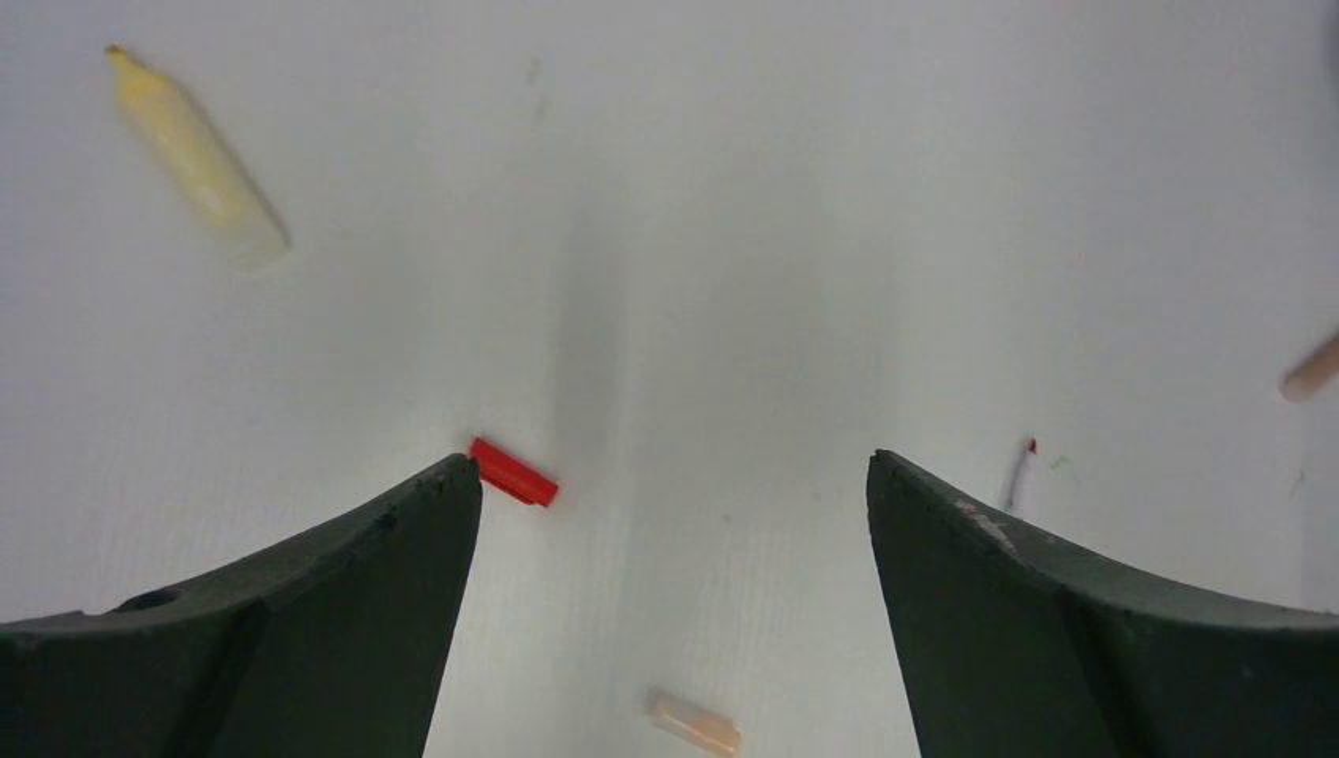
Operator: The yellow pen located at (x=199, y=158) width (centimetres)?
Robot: 2.6 cm
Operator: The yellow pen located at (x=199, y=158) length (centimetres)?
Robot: 10.6 cm
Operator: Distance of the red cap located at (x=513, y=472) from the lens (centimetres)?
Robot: 28.5 cm
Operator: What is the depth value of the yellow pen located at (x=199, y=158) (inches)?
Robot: 10.7 in
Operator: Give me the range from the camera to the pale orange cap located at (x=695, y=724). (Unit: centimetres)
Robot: 29.5 cm
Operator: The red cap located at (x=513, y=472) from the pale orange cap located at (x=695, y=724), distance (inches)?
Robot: 5.3 in
